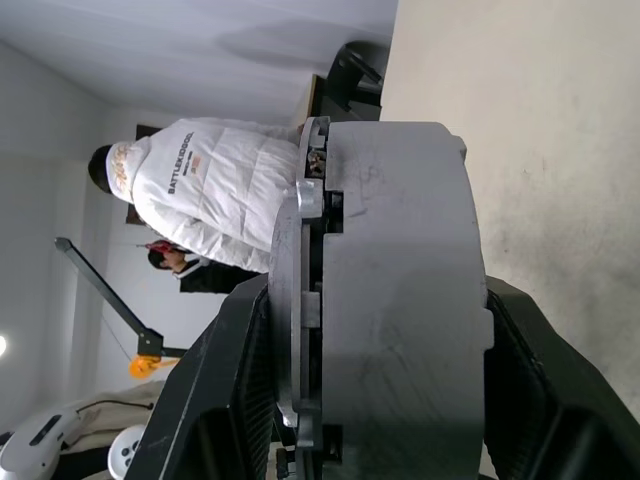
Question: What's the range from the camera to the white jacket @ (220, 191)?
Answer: 121.1 centimeters

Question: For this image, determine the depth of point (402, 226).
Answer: 7.0 centimeters

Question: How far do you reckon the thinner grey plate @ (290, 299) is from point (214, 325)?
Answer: 1.4 centimeters

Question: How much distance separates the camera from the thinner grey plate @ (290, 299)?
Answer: 7.4 centimeters

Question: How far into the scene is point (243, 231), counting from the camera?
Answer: 123.1 centimeters

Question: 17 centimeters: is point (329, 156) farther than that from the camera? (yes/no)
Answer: no

